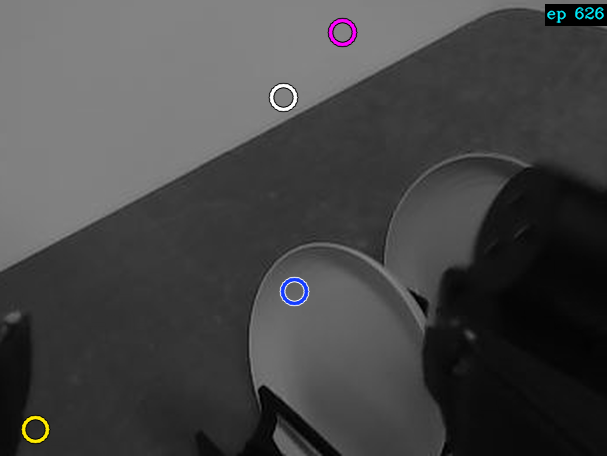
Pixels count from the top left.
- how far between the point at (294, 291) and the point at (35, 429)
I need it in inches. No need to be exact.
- 11 inches.
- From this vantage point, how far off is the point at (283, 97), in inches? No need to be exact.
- 41 inches.
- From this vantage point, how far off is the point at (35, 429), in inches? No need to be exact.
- 28 inches.
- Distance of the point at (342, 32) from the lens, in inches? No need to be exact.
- 42 inches.
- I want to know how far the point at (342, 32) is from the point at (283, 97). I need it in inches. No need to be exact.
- 5 inches.
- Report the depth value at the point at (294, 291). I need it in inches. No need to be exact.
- 25 inches.
